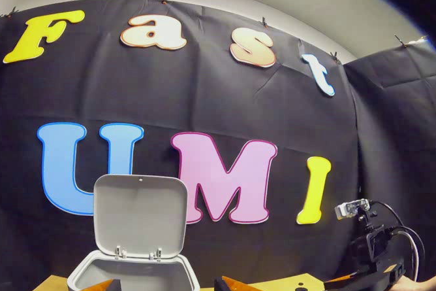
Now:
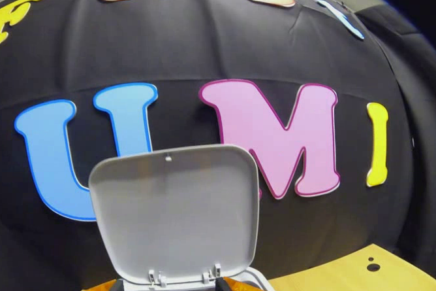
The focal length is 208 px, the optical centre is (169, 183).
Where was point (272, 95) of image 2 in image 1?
[222, 146]
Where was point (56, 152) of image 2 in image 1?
[64, 160]
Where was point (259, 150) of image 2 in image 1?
[204, 185]
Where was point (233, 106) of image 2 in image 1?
[191, 152]
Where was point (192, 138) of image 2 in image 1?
[160, 169]
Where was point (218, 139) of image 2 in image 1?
[177, 172]
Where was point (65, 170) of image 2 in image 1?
[69, 176]
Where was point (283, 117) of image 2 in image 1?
[227, 164]
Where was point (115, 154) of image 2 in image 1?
[107, 171]
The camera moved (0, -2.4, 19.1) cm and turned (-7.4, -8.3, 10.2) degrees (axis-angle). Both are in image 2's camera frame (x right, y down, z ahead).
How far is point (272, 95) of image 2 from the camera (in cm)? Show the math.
In image 1: (222, 146)
Lens distortion: too large to triangulate
Depth ≈ 36.6 cm
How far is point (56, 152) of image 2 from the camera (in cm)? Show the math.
In image 1: (64, 160)
Lens distortion: too large to triangulate
Depth ≈ 40.0 cm
